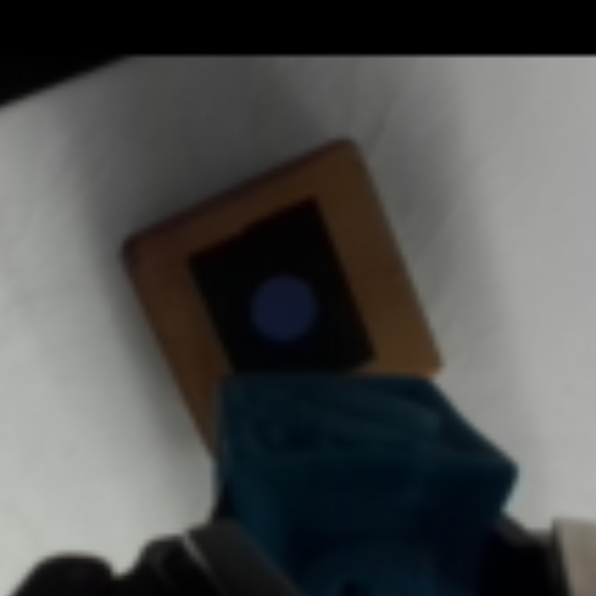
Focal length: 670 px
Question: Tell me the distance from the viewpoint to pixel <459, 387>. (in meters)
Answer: 0.283 m

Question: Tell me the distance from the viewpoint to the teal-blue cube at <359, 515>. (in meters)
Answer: 0.126 m

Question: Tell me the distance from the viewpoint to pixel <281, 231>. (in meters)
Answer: 0.238 m

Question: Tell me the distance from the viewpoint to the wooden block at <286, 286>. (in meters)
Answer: 0.239 m

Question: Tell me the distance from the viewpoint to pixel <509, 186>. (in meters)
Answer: 0.283 m

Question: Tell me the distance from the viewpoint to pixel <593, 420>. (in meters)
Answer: 0.287 m

